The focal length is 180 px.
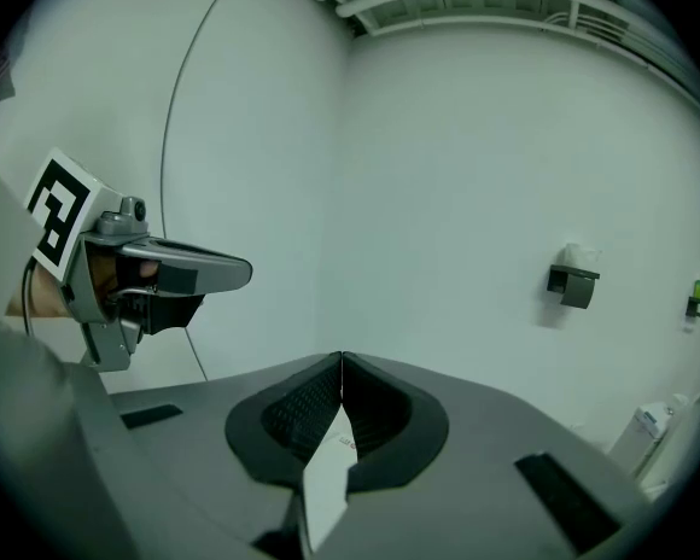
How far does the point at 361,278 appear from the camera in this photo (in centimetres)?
87.9

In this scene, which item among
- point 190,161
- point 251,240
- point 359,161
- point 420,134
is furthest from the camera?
point 359,161

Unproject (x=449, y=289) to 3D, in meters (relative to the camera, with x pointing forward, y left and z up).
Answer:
(0.699, -0.408, -0.041)

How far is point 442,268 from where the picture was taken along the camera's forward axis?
0.704m

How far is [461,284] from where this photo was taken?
0.675 metres

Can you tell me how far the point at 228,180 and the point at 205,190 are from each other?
8.0 centimetres

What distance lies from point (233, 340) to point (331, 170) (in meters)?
0.911

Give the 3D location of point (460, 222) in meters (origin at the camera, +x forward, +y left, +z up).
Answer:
(0.648, -0.445, 0.224)

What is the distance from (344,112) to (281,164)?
0.605m

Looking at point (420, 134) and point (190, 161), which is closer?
point (190, 161)

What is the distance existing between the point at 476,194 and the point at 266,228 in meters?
0.823

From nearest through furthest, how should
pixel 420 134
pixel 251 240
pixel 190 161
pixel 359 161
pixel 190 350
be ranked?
1. pixel 190 161
2. pixel 190 350
3. pixel 251 240
4. pixel 420 134
5. pixel 359 161

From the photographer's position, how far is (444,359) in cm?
73.0

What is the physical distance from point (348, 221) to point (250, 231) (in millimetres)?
482

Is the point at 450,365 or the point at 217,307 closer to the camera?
the point at 217,307

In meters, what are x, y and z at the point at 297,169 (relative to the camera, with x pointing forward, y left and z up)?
(0.671, 0.221, 0.464)

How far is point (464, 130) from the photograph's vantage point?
0.567 m

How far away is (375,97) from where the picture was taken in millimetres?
711

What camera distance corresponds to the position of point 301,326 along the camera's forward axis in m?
0.876

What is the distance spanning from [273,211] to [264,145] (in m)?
0.246

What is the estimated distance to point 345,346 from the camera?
3.164 ft

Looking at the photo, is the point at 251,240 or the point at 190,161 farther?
the point at 251,240

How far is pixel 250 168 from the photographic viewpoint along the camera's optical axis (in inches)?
19.23
